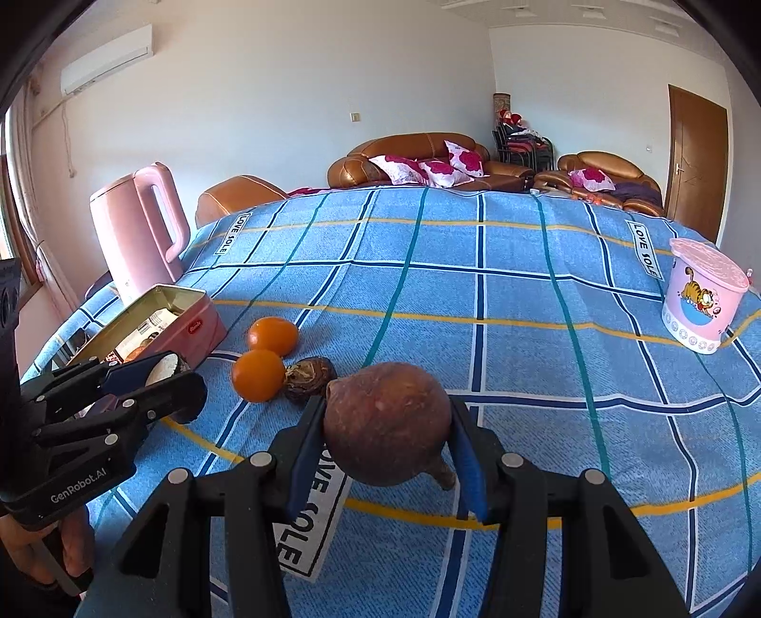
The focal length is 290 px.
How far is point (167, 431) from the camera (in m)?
0.17
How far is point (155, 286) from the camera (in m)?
0.29
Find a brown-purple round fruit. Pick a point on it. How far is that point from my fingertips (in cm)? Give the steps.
Where the fingertips would meet: at (386, 407), depth: about 12.9 cm
Brown-purple round fruit: at (388, 435), depth: about 8.6 cm
Forward = object depth - fingertip depth = 8.6 - 12.9 = -4.3 cm
Right of the fingertips: about 0.0 cm
Down from the fingertips: about -0.3 cm
Distance = sqrt(forward^2 + right^2 + down^2) = sqrt((-4.3)^2 + 0.0^2 + (-0.3)^2) = 4.3 cm
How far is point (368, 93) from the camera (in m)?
2.15
